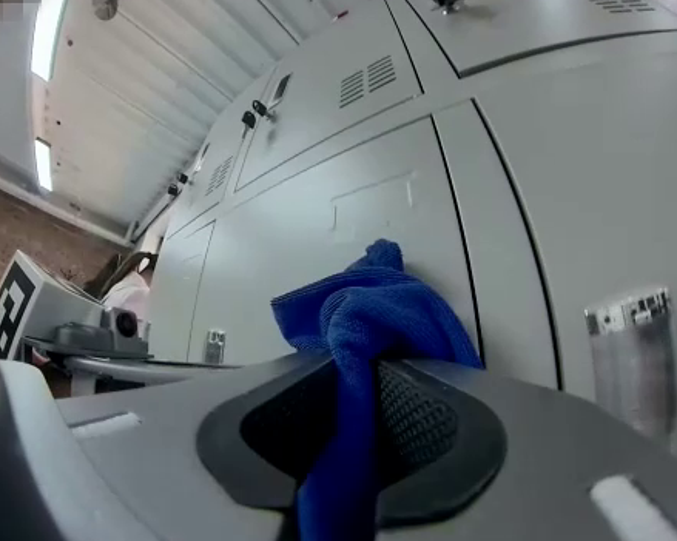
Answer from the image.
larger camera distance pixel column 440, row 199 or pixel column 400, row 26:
Pixel column 400, row 26.
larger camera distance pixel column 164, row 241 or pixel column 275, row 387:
Pixel column 164, row 241.
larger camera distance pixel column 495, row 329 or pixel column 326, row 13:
Pixel column 326, row 13.
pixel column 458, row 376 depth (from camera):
0.075 m.
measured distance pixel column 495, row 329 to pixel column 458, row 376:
0.030 m.
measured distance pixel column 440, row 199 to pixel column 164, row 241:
0.571 m.
